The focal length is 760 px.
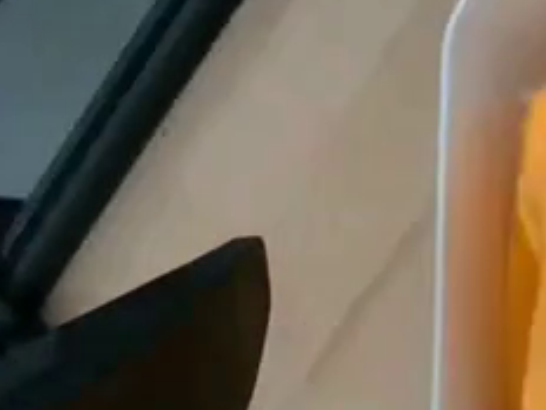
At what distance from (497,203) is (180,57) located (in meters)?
0.177

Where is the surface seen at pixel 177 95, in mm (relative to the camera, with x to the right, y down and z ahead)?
(-39, -48, 346)

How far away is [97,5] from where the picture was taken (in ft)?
4.086

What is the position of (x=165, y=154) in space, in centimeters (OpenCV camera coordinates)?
(-4.3, -2.2, 34.4)

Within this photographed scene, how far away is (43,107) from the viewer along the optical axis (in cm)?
129.0

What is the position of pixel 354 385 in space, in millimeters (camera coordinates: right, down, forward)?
(31, 67, 290)

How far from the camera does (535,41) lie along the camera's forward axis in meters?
0.203

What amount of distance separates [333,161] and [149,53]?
3.98 inches

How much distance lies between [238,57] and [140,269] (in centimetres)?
9.9

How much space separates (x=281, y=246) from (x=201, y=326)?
0.721ft

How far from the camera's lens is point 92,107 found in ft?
1.197

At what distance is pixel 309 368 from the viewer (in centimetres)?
30.0

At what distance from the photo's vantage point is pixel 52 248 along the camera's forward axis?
367 mm

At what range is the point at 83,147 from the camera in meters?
0.364

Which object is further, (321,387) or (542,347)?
(321,387)

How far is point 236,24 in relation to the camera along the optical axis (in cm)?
33.0

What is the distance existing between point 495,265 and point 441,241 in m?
0.027

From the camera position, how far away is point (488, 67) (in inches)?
7.93

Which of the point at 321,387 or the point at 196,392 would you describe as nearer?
the point at 196,392

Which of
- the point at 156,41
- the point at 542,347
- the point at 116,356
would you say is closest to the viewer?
the point at 116,356

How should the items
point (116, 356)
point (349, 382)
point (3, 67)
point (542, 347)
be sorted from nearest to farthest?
point (116, 356) < point (542, 347) < point (349, 382) < point (3, 67)

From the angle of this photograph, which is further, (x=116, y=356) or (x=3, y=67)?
(x=3, y=67)

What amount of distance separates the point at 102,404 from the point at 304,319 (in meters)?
0.231
